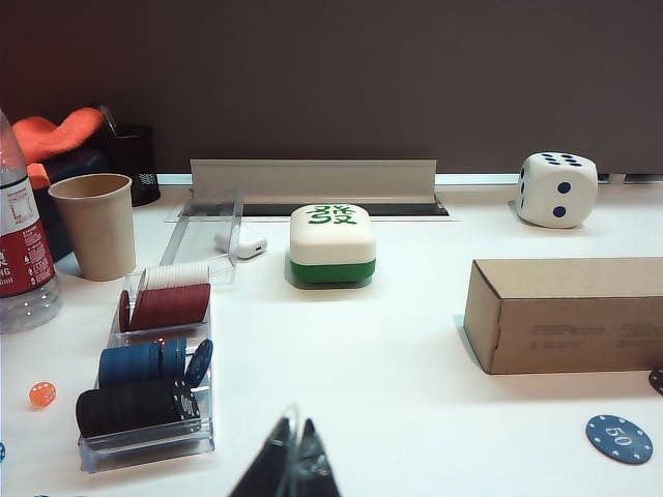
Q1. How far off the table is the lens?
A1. 24.4 cm

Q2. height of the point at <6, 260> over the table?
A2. 6.9 cm

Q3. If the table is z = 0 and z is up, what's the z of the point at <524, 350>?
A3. 2.3 cm

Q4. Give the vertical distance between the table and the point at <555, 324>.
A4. 4.5 cm

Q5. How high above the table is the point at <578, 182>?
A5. 6.3 cm

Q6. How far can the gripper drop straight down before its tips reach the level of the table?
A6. 16.8 cm

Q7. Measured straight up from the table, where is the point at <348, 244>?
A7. 5.0 cm

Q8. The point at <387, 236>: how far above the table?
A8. 0.0 cm

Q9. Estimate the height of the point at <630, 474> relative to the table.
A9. 0.0 cm

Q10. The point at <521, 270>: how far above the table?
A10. 6.7 cm

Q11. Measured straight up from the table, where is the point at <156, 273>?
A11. 3.8 cm

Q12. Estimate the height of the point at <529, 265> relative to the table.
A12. 6.6 cm

